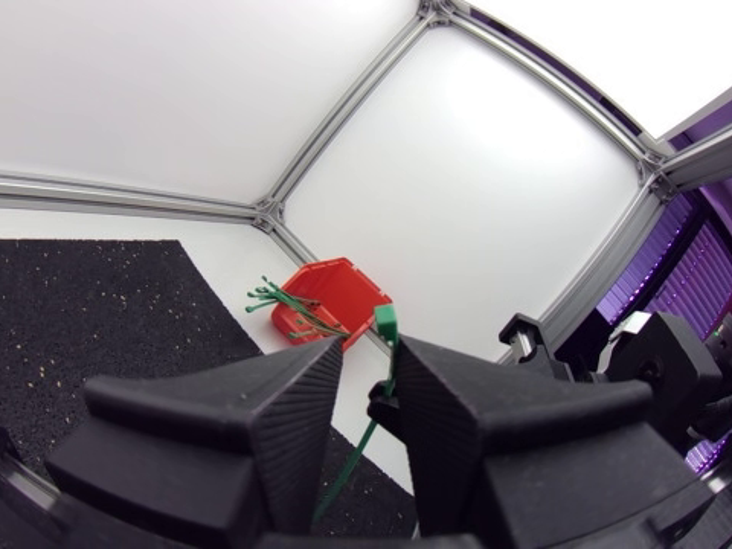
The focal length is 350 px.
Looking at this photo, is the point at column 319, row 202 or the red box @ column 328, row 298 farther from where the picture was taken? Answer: The point at column 319, row 202 is further.
